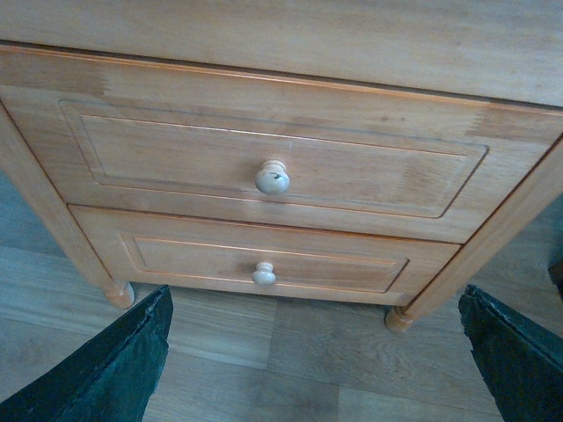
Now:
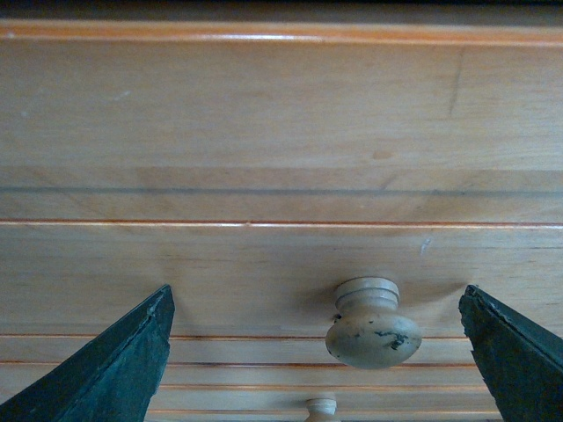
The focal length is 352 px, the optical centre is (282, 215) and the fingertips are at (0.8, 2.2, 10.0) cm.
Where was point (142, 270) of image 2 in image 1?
[189, 148]
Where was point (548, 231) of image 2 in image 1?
[329, 143]
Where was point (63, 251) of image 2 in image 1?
[162, 136]
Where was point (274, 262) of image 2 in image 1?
[238, 148]
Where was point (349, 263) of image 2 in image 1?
[265, 151]
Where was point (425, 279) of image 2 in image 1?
[293, 162]
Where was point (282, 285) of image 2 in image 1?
[241, 160]
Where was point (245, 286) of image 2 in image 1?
[228, 160]
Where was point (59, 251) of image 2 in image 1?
[160, 136]
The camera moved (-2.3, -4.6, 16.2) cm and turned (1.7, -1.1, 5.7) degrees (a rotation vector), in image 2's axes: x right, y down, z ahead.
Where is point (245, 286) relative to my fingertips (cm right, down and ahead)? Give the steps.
In image 1: (228, 160)
Lens distortion: small
Corrected for the turn = (228, 160) rotated by (-1.7, 1.1, -5.7) degrees = (230, 176)
Shift in y = 176 - 286 = -110 px
Pixels from centre = 176 - 215 = -39 px
Depth = (focal length * move down - pixels from centre * move ahead) / shift = (352 * (-4.6) - (-39) * 16.2) / (-110) = (-1619.2 - (-631.8)) / (-110) = -987.4 / (-110) = 9.0 cm
Right of the camera = (x - centre x) * depth / focal length = (245 - 282) * 9.0 / 352 = -0.9 cm
Down from the camera = (y - centre y) * depth / focal length = (286 - 215) * 9.0 / 352 = 1.8 cm
From the fingertips = (right, down, depth) - fingertips = (-0.9, 1.8, 9.0) - (0.8, 2.2, 10.0) = (-1.7, -0.4, -1.0) cm
Between the fingers? yes
